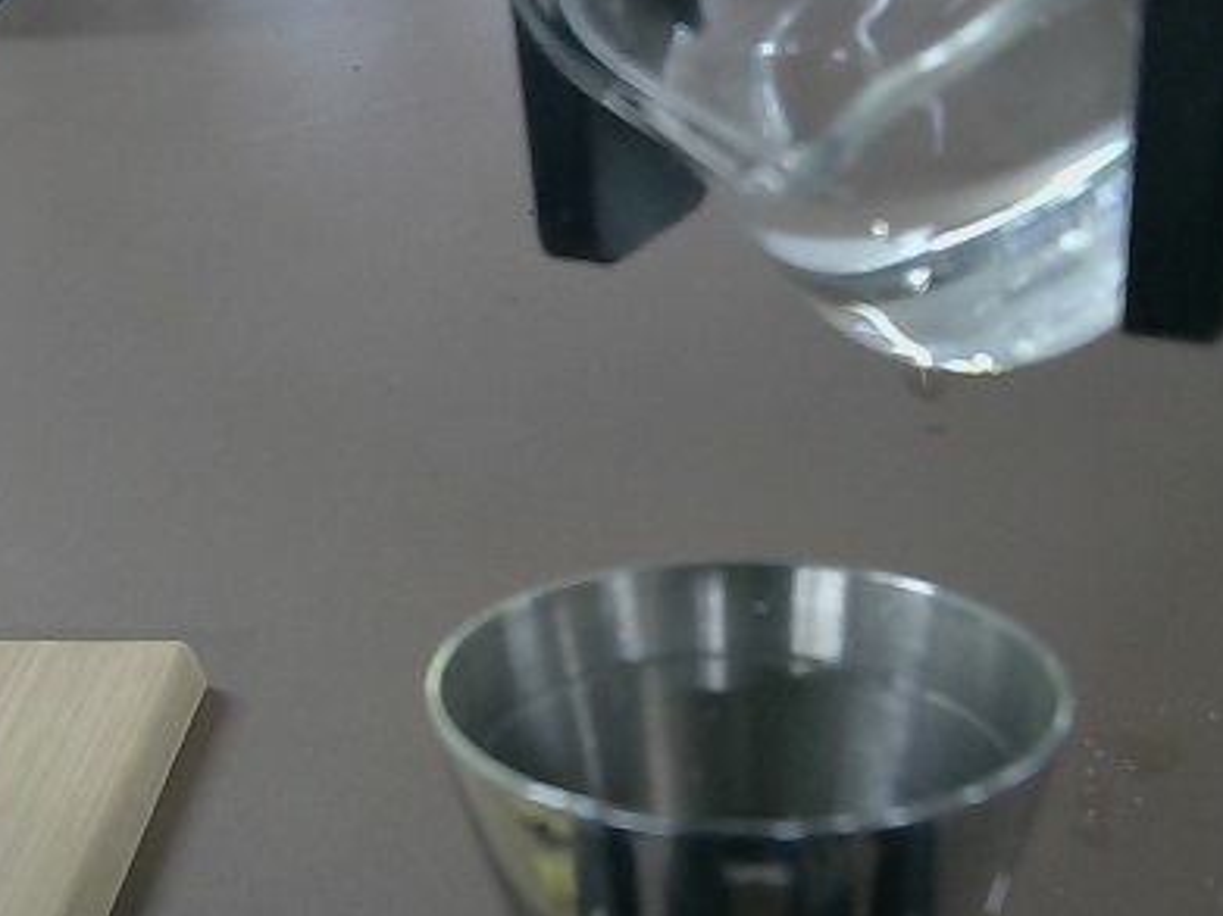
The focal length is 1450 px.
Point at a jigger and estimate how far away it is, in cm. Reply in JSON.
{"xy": [749, 780], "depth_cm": 13.3}
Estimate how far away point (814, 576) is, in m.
0.13
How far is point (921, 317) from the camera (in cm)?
12.0
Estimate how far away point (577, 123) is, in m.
0.12
